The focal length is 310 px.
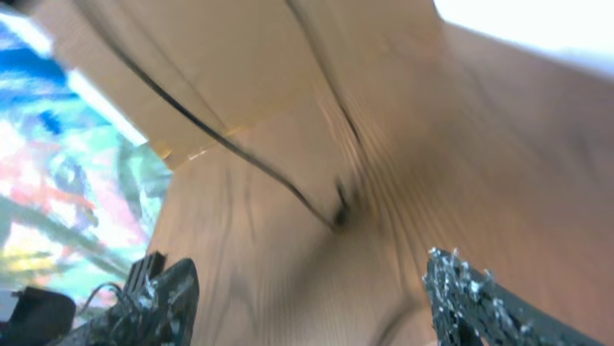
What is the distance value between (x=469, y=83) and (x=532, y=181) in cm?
22.5

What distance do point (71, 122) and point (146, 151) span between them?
0.187 meters

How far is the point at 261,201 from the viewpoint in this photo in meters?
0.560

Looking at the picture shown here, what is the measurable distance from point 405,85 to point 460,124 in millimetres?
173

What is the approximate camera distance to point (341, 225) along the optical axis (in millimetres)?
425

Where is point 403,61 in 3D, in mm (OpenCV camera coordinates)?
(208, -230, 651)

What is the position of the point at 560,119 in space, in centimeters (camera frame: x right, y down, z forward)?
(30.6, -6.2, 36.7)

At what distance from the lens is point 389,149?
1.585 feet

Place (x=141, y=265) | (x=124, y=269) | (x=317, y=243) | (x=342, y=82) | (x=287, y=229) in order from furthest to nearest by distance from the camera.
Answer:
(x=124, y=269) → (x=342, y=82) → (x=141, y=265) → (x=287, y=229) → (x=317, y=243)

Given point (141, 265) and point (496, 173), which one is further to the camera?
point (141, 265)

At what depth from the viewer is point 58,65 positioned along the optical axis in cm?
71.2

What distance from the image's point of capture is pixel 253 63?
2.506 feet

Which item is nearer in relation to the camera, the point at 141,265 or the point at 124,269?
the point at 141,265

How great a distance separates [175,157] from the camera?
2.903 ft

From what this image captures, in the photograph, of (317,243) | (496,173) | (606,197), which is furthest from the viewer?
(317,243)

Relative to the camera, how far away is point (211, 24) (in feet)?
2.305

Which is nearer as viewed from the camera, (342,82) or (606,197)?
(606,197)

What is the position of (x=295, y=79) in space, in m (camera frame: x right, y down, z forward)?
(-0.023, -0.236, 0.797)

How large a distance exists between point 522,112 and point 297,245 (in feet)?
1.139

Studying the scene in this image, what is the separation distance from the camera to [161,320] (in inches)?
2.99

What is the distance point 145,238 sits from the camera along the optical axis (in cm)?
104.6

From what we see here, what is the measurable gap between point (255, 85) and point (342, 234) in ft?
1.695

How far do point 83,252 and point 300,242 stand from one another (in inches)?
38.48
